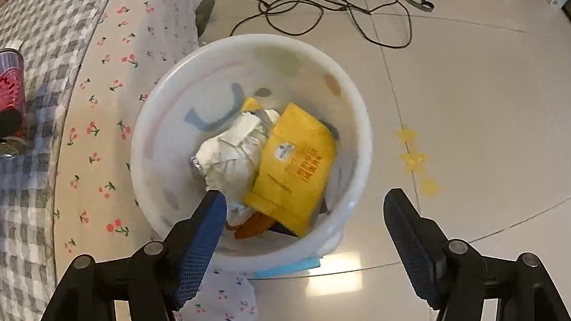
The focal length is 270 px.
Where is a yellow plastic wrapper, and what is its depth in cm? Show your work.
Position in the image: (298, 158)
Edges: (261, 155), (326, 182)
Apparent size = √((326 − 261)² + (182 − 155)²) = 70 px
Actual size ≈ 6.0 cm
Distance from the camera = focal length × actual size / apparent size = 270 × 6.0 / 70 = 23.1 cm
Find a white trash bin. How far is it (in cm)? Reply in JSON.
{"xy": [202, 93], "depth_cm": 24.6}
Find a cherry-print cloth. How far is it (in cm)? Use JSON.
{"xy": [145, 31], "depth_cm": 23.4}
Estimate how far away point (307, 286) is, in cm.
40.0
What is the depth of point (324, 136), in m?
0.260
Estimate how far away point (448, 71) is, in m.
0.592
